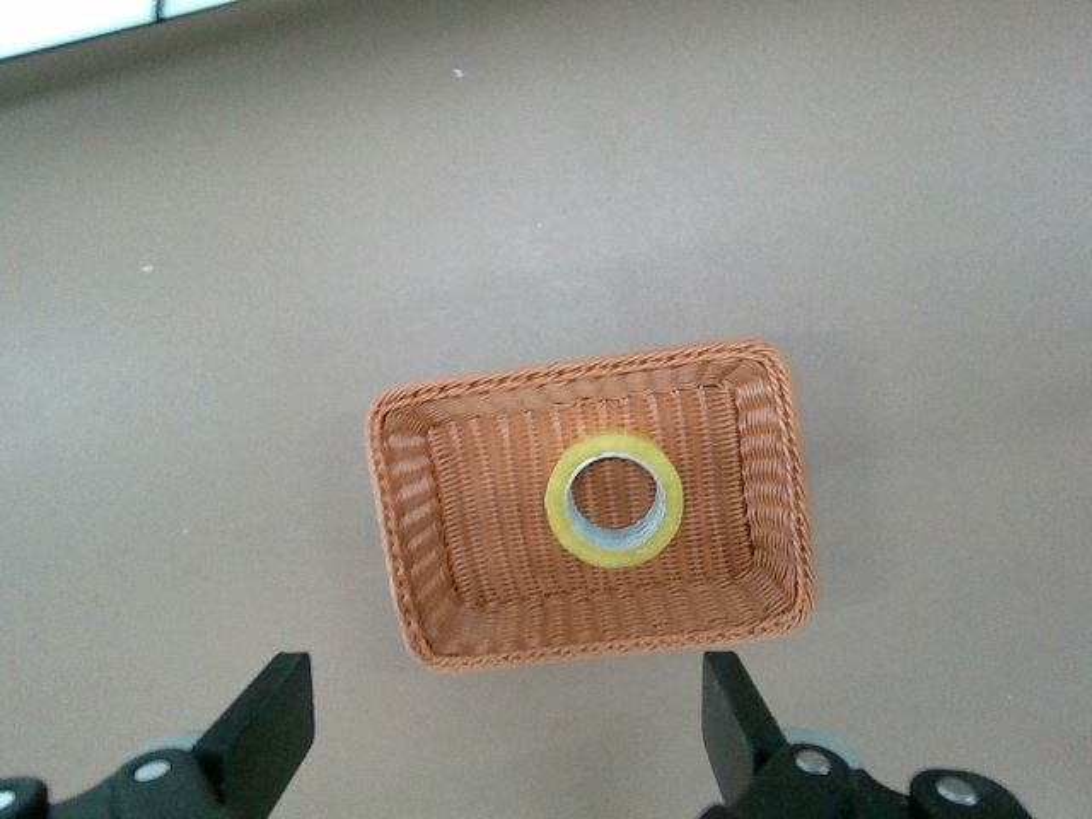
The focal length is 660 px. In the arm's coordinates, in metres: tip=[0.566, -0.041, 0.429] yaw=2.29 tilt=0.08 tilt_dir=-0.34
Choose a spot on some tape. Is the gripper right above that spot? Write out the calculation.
Tape: pixel (604, 546)
Going straight down, the gripper lands at: (573, 426)
Offset right in the picture: about 0.026 m
Offset up in the picture: about -0.098 m
Picture right, in the arm's axes = (cos(yaw), sin(yaw)) = (cos(2.29), sin(2.29)) = (-0.659, 0.752)
Picture up, in the arm's axes = (-sin(yaw), cos(yaw)) = (-0.752, -0.659)
Move = offset right * picture right + offset up * picture up = 0.026 * (-0.659, 0.752) + (-0.098) * (-0.752, -0.659) = (0.057, 0.084) m
Goal = tip + move = (0.566, -0.041) + (0.057, 0.084) = (0.623, 0.043) m
Distance to move = sqrt(0.057^2 + 0.084^2) = 0.102 m
Lined up (within 0.02 m)? 0.102 >= 0.02, so no
